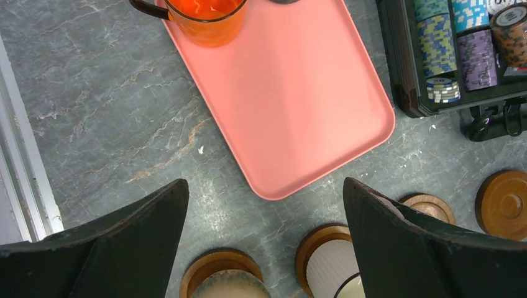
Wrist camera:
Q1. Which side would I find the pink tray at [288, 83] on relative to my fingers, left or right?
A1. Right.

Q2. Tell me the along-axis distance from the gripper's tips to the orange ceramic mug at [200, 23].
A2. Approx. 0.176m.

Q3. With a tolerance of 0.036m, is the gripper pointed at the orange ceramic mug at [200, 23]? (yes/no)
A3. No.

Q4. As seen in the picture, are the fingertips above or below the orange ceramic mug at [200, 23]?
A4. Below.

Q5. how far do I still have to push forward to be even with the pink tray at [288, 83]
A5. Approx. 0.212m.

